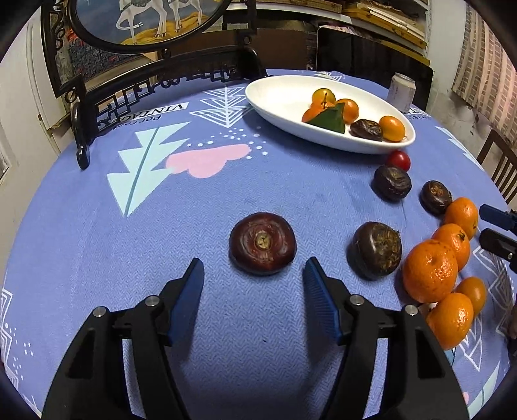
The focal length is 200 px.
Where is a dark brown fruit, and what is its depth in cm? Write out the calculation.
Location: (262, 241)
Endpoints: (229, 244), (296, 244)
Size in pixels = 296 - 229 = 67 px
Physical size ≈ 4.0 cm
Distance from the camera = focal length * physical size / size in pixels = 200 * 4.0 / 67 = 11.9 cm
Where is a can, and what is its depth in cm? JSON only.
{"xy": [403, 88], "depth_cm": 28.7}
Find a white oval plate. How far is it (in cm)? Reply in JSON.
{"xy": [280, 99], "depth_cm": 28.0}
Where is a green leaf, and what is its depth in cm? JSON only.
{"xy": [329, 118], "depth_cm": 16.5}
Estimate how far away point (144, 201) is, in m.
0.159
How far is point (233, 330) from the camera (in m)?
0.098
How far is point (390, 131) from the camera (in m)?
0.199
